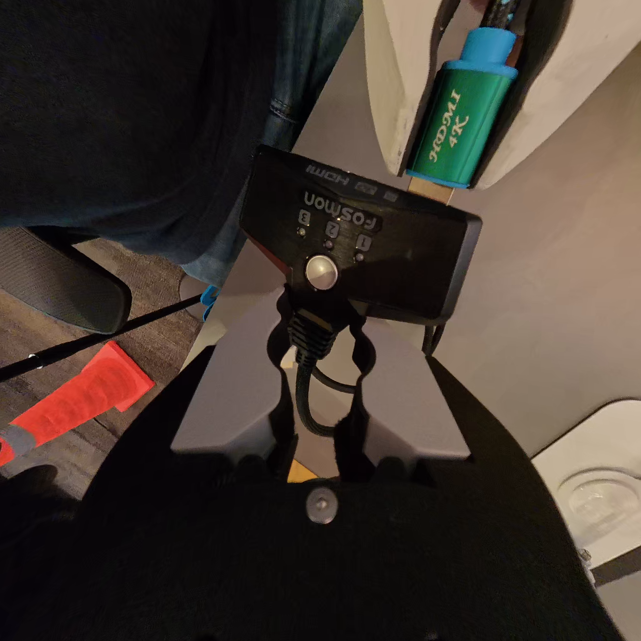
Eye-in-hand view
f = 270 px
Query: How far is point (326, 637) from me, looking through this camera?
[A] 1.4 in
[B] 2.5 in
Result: A
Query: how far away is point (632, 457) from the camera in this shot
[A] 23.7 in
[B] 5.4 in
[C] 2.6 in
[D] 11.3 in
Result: D
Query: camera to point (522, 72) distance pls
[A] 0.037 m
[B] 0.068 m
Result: B
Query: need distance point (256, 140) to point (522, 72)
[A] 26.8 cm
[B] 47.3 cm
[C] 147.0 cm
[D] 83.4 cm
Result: A
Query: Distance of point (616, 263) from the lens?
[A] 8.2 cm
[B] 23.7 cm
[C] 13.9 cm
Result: B
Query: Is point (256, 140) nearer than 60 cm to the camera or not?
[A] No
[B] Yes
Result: B
